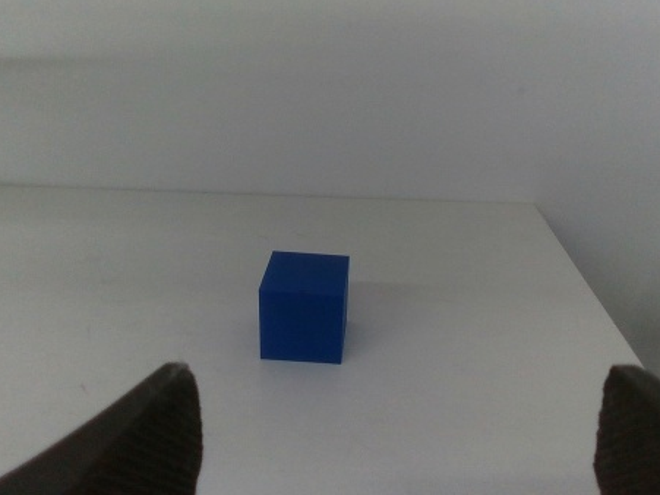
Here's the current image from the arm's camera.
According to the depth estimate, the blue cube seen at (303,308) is 15.6 inches from the camera.
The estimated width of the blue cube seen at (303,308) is 2.0 inches.
